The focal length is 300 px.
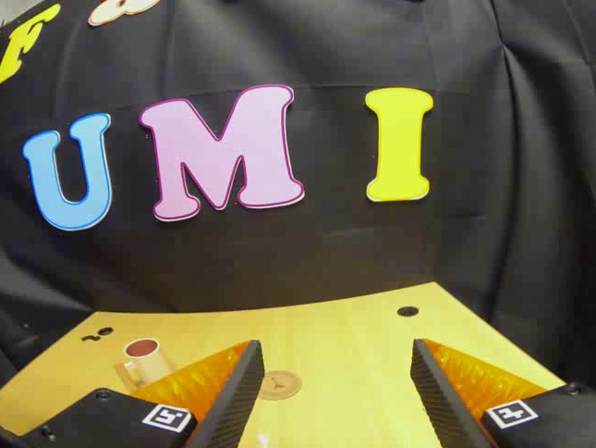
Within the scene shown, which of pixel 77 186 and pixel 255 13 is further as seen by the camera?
pixel 77 186

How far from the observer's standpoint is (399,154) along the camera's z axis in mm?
689

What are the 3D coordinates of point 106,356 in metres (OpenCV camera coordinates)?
(-0.461, 0.355, 0.529)

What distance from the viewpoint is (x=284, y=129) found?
65.4 centimetres

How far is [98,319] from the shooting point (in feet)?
2.396

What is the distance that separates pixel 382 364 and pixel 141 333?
595mm

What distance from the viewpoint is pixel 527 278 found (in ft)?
2.215

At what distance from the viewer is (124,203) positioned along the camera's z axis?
2.170 ft

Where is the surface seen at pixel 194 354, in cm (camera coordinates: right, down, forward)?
(-23.8, 33.0, 58.5)

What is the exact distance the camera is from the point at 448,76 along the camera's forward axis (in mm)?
646

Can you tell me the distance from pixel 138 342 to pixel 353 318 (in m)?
0.499

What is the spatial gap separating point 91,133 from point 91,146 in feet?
0.125

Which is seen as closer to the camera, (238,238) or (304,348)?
(304,348)

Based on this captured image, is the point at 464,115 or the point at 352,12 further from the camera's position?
the point at 464,115

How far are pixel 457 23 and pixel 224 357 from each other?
1019mm

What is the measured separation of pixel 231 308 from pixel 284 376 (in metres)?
0.338

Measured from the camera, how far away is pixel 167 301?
0.776 m

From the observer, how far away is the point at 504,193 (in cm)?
72.9

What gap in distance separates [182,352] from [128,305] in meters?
0.311

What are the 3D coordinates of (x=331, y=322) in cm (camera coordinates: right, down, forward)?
(7.7, 27.2, 68.5)

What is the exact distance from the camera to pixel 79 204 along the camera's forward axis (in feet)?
2.088
